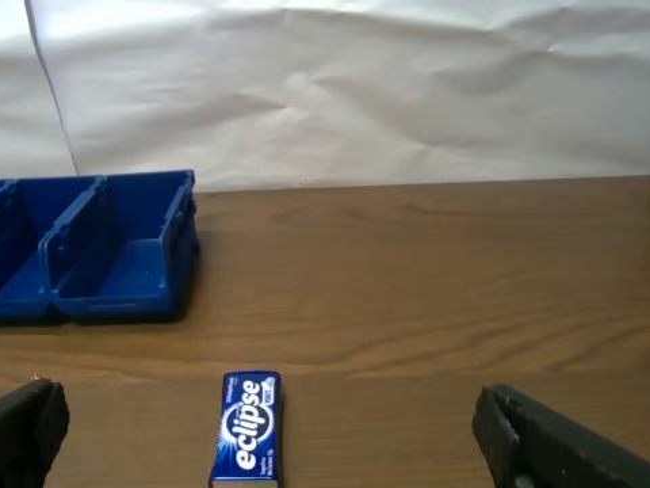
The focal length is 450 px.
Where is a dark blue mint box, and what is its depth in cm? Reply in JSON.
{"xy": [247, 466], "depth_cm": 24.1}
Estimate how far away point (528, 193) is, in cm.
57.1
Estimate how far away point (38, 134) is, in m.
0.577
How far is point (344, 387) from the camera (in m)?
0.315
